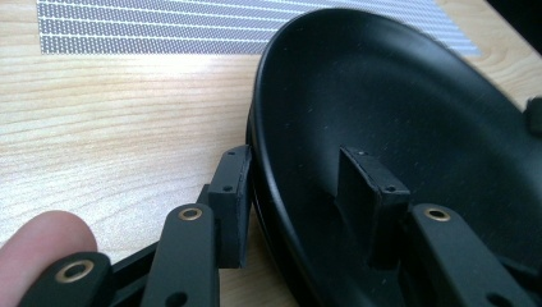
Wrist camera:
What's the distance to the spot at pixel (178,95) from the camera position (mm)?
155 millimetres

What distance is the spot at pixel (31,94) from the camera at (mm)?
126 millimetres

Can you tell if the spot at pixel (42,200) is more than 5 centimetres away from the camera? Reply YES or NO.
YES

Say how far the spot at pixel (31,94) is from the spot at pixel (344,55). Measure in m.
0.164 metres

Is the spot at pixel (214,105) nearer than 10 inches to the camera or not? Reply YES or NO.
YES

